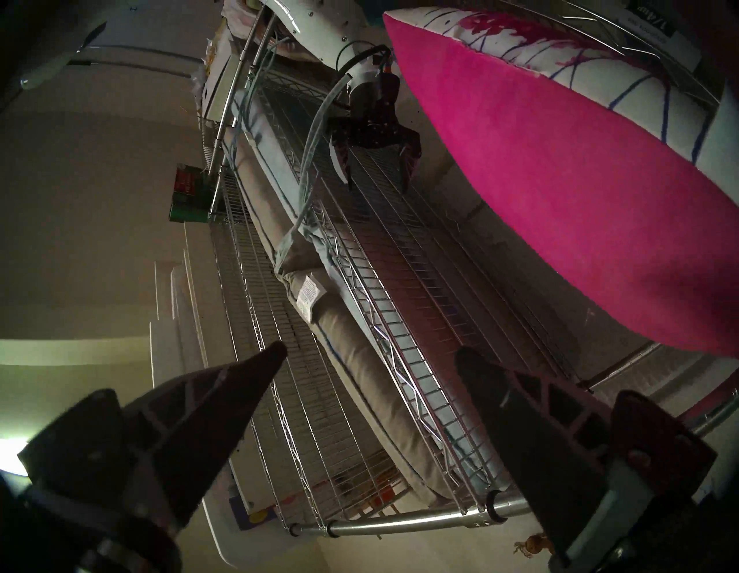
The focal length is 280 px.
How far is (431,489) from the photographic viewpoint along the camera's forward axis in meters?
0.375

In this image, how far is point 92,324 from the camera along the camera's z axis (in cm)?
140.7

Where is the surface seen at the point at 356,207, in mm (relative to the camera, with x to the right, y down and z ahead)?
(-20, -153, 553)

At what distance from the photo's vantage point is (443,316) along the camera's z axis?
44.8cm

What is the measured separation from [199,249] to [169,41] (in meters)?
3.380

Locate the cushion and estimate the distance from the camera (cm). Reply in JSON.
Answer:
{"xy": [560, 199], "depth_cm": 14.7}

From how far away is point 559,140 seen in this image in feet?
0.443

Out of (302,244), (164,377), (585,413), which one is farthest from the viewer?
(164,377)

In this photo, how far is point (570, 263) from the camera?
0.164m

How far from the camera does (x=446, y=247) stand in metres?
0.660

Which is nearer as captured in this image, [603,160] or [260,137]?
[603,160]

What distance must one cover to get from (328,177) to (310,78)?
805mm

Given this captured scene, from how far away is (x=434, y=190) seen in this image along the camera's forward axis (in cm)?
96.6

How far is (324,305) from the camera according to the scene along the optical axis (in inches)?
19.86

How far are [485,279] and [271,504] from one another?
2.592 feet

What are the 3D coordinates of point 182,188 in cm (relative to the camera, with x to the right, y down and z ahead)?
(-86.4, -45.1, 121.1)

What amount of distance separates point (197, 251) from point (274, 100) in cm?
62.9
